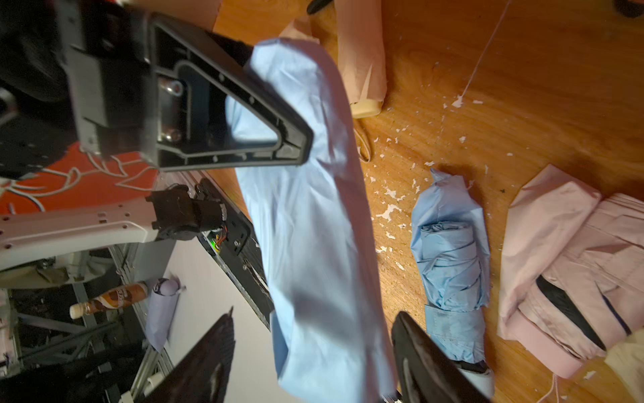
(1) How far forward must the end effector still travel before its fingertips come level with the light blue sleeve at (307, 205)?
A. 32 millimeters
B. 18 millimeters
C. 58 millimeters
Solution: A
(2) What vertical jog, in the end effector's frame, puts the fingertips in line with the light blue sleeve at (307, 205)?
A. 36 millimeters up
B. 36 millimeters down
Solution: A
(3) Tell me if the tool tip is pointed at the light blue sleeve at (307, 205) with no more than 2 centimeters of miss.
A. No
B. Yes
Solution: A
